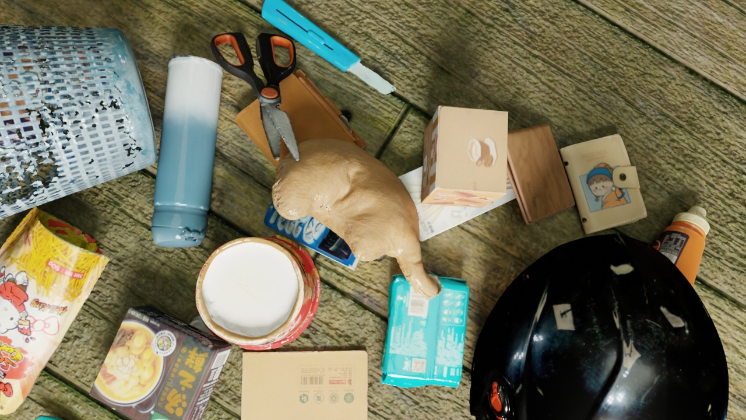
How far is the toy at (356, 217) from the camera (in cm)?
59.4
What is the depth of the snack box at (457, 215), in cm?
66.5
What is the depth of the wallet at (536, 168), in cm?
65.4
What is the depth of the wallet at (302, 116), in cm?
65.8
